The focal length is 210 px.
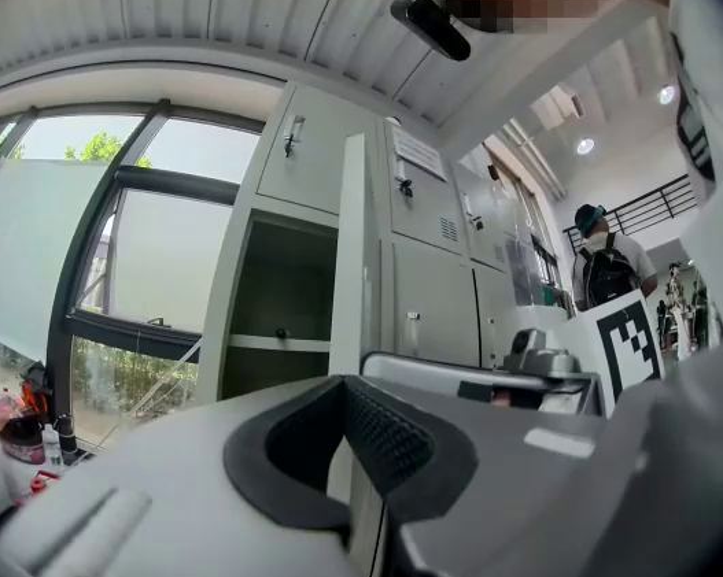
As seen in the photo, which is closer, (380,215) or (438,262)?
(380,215)

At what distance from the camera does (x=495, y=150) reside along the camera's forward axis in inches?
152.06

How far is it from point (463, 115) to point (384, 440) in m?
2.127

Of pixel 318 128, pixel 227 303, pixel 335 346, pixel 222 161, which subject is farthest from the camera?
pixel 222 161

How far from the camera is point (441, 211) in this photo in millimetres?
558

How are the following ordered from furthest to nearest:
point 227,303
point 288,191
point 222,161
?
point 222,161 → point 288,191 → point 227,303

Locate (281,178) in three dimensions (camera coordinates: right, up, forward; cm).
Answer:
(-14.9, 20.7, 34.2)

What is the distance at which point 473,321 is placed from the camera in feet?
1.705

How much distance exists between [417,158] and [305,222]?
0.459 metres

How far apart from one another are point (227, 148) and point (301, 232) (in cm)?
132.5

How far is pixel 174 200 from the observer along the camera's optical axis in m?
0.875

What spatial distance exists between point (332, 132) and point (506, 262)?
2.476ft

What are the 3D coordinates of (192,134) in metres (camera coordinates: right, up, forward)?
(-1.137, 1.042, 0.930)

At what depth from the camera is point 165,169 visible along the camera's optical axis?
82.8cm

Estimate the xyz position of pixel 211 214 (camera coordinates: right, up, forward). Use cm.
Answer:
(-86.7, 42.7, 98.7)

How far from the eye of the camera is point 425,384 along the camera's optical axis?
0.337 feet

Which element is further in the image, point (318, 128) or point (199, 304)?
point (199, 304)

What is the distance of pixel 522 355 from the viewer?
0.128 m

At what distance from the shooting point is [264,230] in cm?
33.9

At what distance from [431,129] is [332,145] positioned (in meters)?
1.693

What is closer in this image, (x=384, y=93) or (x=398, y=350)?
(x=398, y=350)

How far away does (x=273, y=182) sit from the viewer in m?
0.333

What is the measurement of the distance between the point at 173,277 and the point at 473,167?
2.994m
